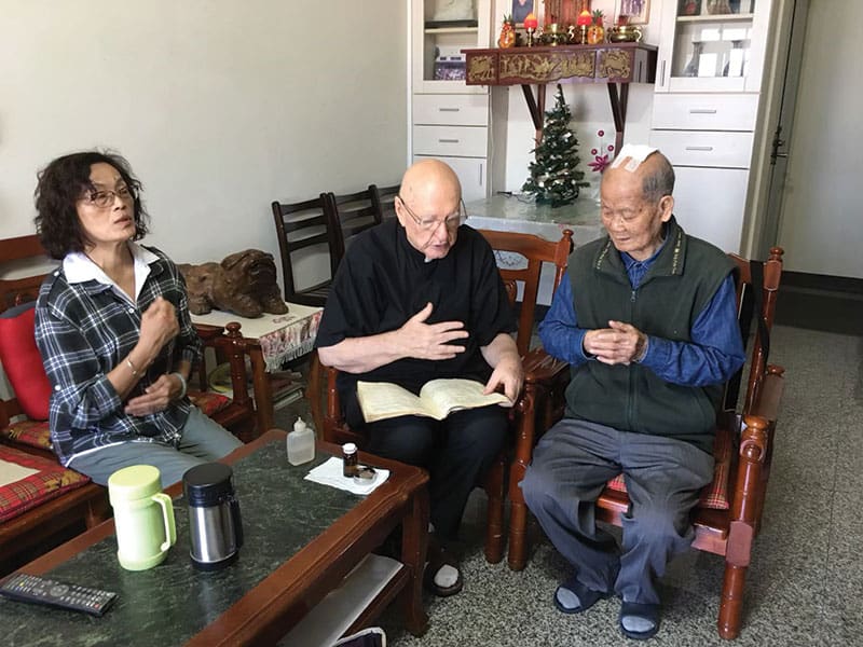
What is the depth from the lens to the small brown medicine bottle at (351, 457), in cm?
151.1
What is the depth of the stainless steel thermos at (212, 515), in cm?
121.2
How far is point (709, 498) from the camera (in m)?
1.69
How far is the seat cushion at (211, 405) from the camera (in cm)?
210.5
